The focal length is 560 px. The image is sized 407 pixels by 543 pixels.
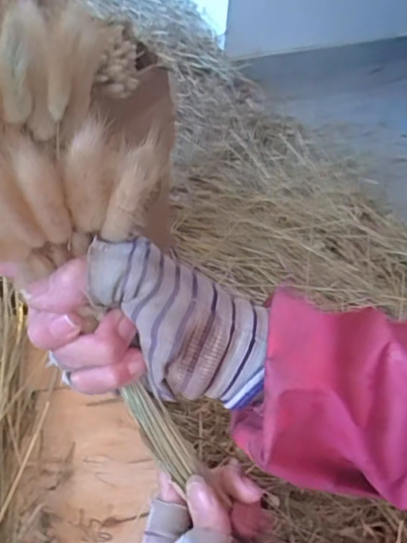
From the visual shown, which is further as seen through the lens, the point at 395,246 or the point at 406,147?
the point at 406,147

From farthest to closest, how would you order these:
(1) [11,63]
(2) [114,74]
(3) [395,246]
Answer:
1. (3) [395,246]
2. (2) [114,74]
3. (1) [11,63]

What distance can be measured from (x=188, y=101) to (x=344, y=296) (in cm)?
105.8

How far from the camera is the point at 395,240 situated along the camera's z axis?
151.2 centimetres

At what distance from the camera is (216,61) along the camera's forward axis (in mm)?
2148

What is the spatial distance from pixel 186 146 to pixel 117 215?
1671 millimetres

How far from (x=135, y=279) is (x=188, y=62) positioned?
205.8 cm

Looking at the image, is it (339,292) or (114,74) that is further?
(339,292)

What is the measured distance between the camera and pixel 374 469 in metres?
0.302

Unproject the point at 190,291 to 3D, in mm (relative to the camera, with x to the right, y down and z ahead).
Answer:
(-7, 10, 262)

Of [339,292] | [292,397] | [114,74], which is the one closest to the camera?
[292,397]

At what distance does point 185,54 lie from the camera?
217.6 cm

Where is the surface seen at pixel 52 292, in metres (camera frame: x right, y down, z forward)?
(-0.070, 0.010, 0.254)

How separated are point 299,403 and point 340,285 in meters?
1.090

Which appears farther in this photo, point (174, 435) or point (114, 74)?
point (114, 74)

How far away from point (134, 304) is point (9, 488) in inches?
11.18

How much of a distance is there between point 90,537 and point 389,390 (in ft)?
0.890

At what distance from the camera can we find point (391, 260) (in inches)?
56.55

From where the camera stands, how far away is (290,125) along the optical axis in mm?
1998

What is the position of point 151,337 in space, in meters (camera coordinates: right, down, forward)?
(-0.025, 0.032, 0.265)

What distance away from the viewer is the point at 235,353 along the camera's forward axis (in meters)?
0.279

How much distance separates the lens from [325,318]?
28.3cm

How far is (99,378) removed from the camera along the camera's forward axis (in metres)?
0.272
